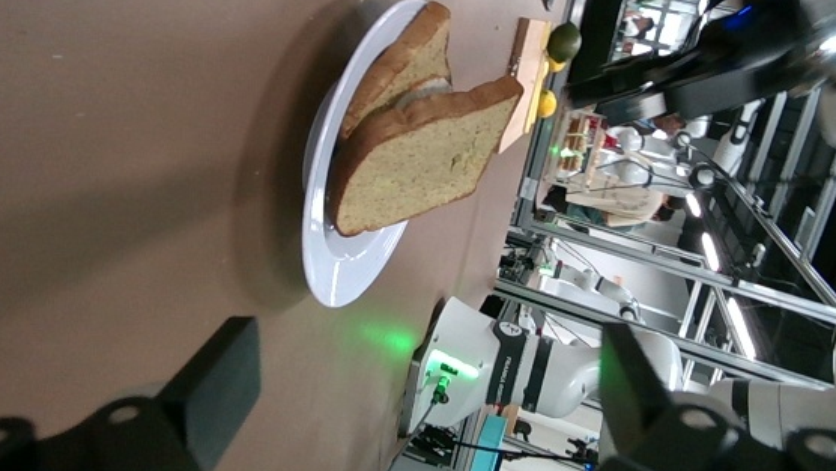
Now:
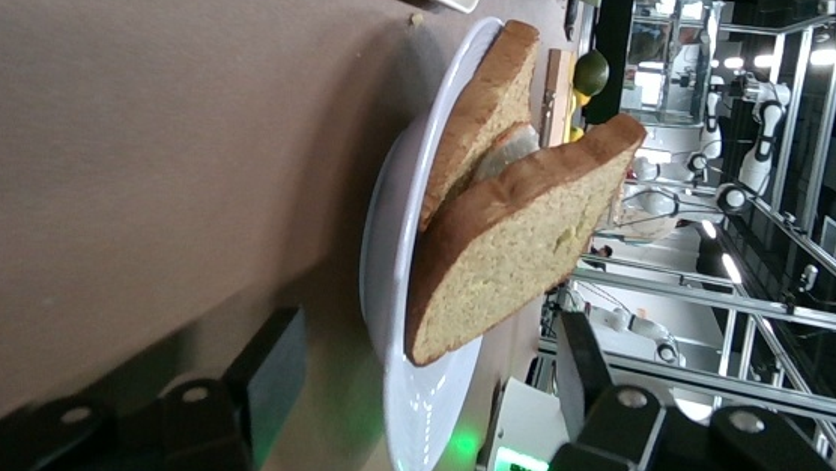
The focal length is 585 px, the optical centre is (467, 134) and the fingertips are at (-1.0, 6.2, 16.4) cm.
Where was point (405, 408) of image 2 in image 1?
[323, 254]
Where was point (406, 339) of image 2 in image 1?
[330, 209]
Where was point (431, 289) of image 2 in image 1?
[348, 177]
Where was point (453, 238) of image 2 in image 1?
[363, 144]
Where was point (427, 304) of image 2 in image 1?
[345, 187]
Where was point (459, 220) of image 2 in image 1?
[369, 133]
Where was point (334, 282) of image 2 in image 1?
[282, 165]
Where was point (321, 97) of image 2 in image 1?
[281, 44]
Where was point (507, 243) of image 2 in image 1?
[406, 154]
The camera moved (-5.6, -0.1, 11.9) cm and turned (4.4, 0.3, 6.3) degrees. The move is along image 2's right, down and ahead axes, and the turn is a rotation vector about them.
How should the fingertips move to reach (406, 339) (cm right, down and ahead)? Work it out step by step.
In image 1: (330, 209)
Lens distortion: small
With the camera's turn undone = (330, 209) rotated by (-4.4, -0.3, -6.3) degrees = (337, 270)
Shift in x = 337 - 406 = -69 px
Pixels from centre = 337 - 467 = -130 px
Depth = (focal length · move right - pixels from centre · move ahead) / shift = (585 · (-5.6) - (-130) · 11.9) / (-69) = (-3276 - (-1547)) / (-69) = -1729 / (-69) = 25.1 cm
Right of the camera = (x - centre x) · depth / focal length = (406 - 467) · 25.1 / 585 = -2.6 cm
Down from the camera = (y - centre y) · depth / focal length = (339 - 134) · 25.1 / 585 = 8.8 cm
Offset = (right, down, depth) - fingertips = (-2.6, 8.8, 25.1) - (-1.0, 6.2, 16.4) = (-1.6, 2.6, 8.7) cm
If I closed now, would that point be between the fingertips? no
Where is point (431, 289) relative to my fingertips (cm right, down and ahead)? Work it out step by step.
In image 1: (348, 177)
Lens distortion: small
With the camera's turn undone = (348, 177) rotated by (-4.4, -0.3, -6.3) degrees = (352, 236)
Shift in x = 352 - 431 = -79 px
Pixels from centre = 352 - 467 = -115 px
Depth = (focal length · move right - pixels from centre · move ahead) / shift = (585 · (-5.6) - (-115) · 11.9) / (-79) = (-3276 - (-1368.5)) / (-79) = -1907.5 / (-79) = 24.1 cm
Right of the camera = (x - centre x) · depth / focal length = (431 - 467) · 24.1 / 585 = -1.5 cm
Down from the camera = (y - centre y) · depth / focal length = (289 - 134) · 24.1 / 585 = 6.4 cm
Offset = (right, down, depth) - fingertips = (-1.5, 6.4, 24.1) - (-1.0, 6.2, 16.4) = (-0.5, 0.2, 7.7) cm
If I closed now, would that point be between the fingertips? no
